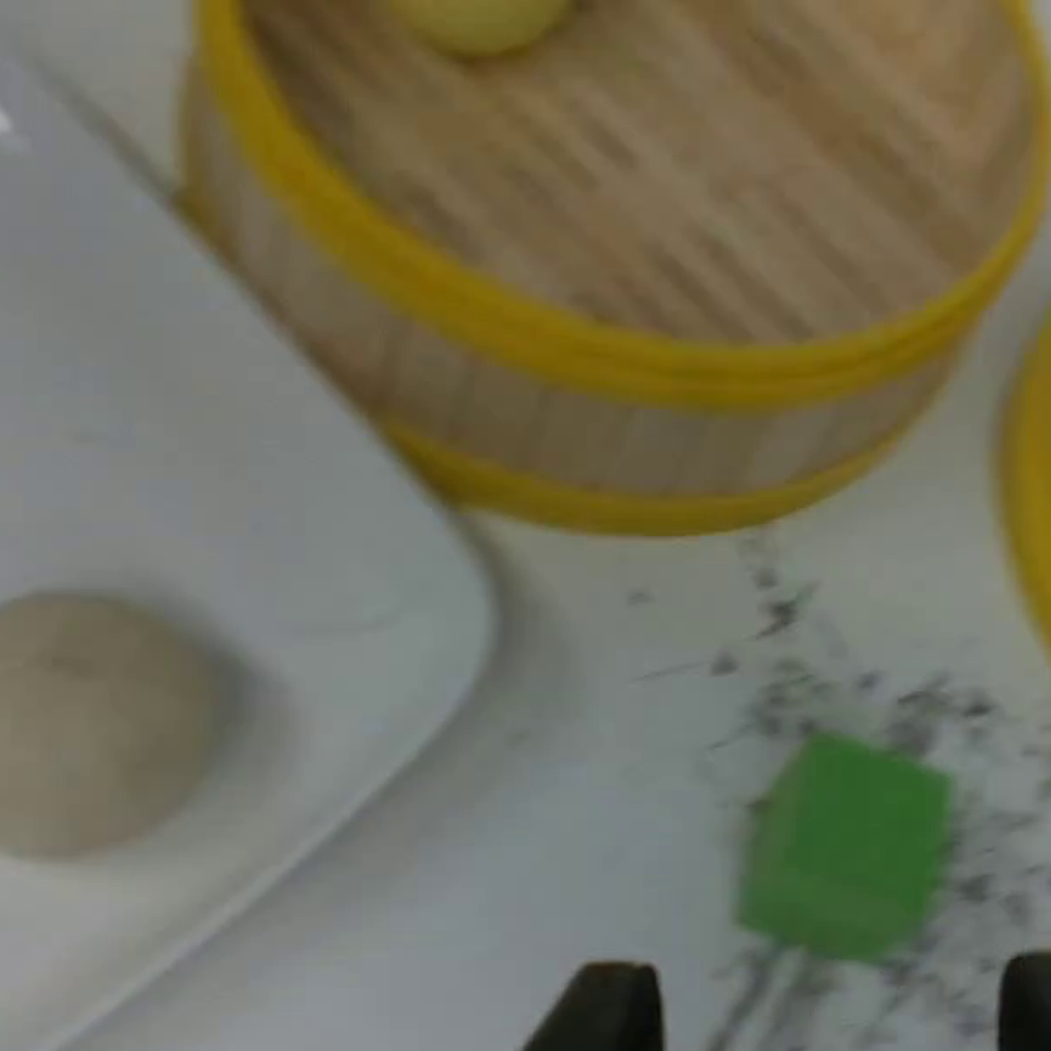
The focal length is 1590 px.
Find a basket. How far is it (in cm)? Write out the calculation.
Position in the image: (630, 249)
Opposite edges: (235, 267), (1013, 267)
Span in pixels = 1013 − 235 = 778 px
Actual span ≈ 18.6 cm
Distance = focal length × actual span ÷ span in pixels = 1590 × 18.6 ÷ 778 = 38.0 cm
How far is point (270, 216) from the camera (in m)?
0.359
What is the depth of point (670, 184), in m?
0.430
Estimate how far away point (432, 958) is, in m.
0.336
